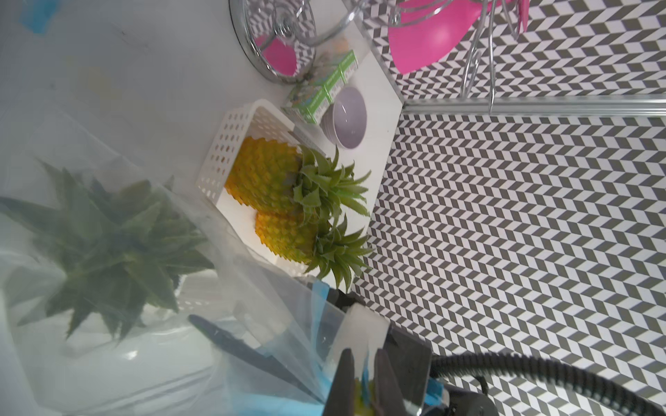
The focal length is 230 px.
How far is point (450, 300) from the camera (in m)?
0.68
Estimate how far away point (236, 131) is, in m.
0.31
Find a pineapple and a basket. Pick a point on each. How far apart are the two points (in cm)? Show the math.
Pineapple: at (315, 244), depth ≈ 35.2 cm
Basket: at (257, 120), depth ≈ 33.3 cm
Gap across the image ≈ 18.8 cm
Depth gap = 35.2 − 33.3 = 1.9 cm
Straight-line distance = √(gap across the image² + depth gap²) = √(18.8² + 1.9²) = 18.9 cm
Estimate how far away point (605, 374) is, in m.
0.48
